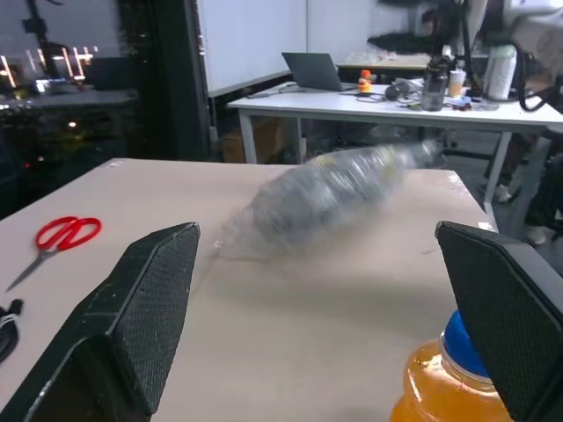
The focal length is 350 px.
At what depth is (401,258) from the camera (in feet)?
1.297

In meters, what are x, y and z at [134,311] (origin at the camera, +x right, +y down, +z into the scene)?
(-0.027, 0.018, 0.063)

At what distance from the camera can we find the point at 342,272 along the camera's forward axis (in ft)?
1.241

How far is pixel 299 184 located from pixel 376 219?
0.123 meters

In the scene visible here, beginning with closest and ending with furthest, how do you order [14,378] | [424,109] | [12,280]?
1. [14,378]
2. [12,280]
3. [424,109]

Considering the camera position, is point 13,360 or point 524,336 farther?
point 13,360

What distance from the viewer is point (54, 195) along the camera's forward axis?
604 mm

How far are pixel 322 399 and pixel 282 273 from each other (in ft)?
0.486

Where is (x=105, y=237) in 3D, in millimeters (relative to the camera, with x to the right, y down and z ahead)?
(-240, 34, 468)

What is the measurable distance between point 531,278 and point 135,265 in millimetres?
78

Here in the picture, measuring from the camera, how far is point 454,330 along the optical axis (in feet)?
0.414

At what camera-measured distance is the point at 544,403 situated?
0.206 feet

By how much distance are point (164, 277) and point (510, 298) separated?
7.3cm

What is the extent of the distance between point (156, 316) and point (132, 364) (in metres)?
0.012

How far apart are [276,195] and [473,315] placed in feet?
1.137

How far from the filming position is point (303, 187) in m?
0.418

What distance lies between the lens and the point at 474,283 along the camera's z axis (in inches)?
3.27

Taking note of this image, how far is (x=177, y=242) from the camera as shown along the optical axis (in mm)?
86

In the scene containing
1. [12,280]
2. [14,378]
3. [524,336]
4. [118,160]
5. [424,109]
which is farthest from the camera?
[424,109]

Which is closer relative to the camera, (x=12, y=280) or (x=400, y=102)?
(x=12, y=280)

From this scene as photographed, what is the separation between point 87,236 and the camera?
1.537ft

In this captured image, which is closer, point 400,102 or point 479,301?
point 479,301

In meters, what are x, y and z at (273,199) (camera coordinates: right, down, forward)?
(-0.010, -0.016, 0.423)
